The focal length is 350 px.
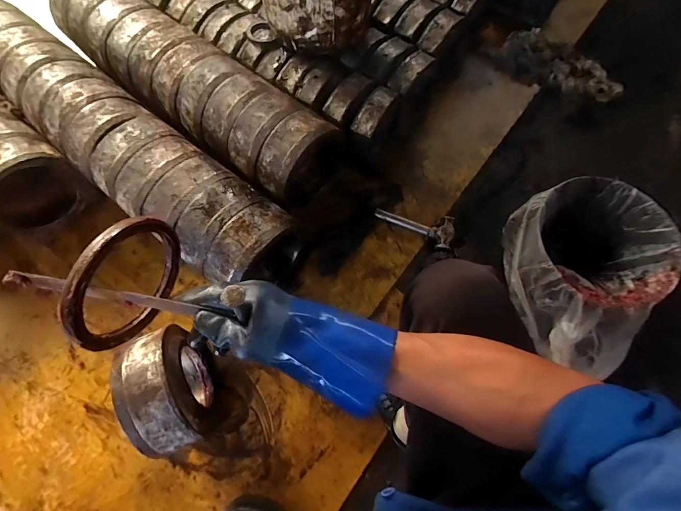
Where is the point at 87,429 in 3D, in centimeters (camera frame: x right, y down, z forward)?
(-55.2, 38.1, 76.4)

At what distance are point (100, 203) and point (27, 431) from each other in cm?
55.6

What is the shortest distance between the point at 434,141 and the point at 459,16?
1.072 feet

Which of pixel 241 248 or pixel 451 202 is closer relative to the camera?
pixel 241 248

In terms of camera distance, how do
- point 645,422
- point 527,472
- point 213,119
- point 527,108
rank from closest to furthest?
point 645,422, point 527,472, point 213,119, point 527,108

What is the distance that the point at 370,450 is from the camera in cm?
75.2

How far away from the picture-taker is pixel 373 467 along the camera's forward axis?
0.736 meters

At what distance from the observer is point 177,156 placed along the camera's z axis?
0.755 metres

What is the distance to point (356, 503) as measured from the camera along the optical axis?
70.8cm

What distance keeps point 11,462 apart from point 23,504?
92mm

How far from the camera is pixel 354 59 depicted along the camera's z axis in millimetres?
903

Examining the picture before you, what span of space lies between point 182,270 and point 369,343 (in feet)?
2.339

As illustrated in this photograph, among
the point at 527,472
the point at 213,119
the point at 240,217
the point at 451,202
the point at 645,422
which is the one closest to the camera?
the point at 645,422

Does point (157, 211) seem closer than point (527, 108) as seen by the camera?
Yes

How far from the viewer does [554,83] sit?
1.076m

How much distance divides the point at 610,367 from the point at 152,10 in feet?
4.569

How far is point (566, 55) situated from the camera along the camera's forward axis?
45.24 inches

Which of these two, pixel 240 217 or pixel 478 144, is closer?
pixel 240 217

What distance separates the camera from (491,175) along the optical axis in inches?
42.32

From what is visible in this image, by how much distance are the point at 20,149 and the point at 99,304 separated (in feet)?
1.265

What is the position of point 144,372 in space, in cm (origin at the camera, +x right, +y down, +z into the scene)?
(-33.6, 20.1, 59.9)

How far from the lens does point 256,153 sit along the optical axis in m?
0.781

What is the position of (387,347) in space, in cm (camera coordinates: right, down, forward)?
(4.5, 8.9, 33.7)
